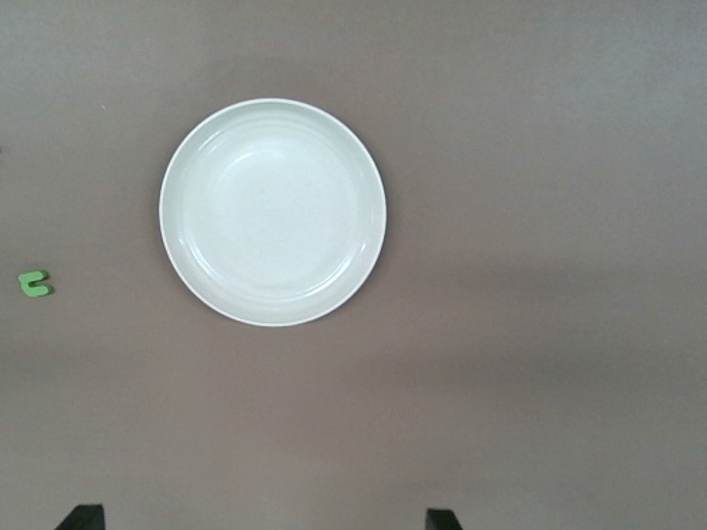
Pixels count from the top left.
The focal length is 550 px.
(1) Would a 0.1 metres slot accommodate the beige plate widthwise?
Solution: No.
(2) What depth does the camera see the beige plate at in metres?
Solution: 0.495 metres.
